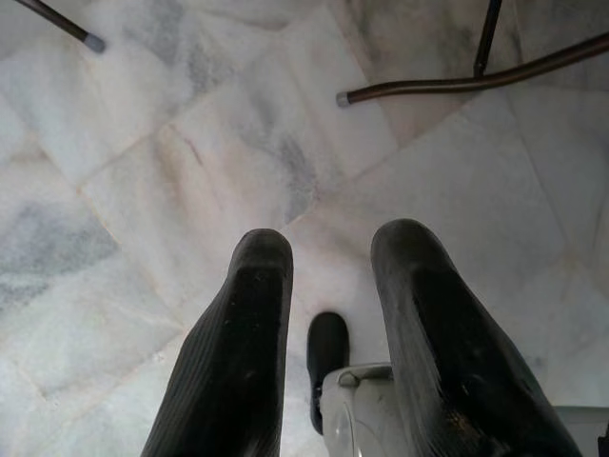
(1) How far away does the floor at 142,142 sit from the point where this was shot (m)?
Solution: 0.687 m
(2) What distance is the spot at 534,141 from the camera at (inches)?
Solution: 28.2 in
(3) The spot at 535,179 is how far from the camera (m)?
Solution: 0.704 m
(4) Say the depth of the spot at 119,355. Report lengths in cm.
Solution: 65.1 cm
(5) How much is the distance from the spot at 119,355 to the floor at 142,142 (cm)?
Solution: 37.4 cm
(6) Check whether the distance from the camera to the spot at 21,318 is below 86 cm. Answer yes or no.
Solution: yes
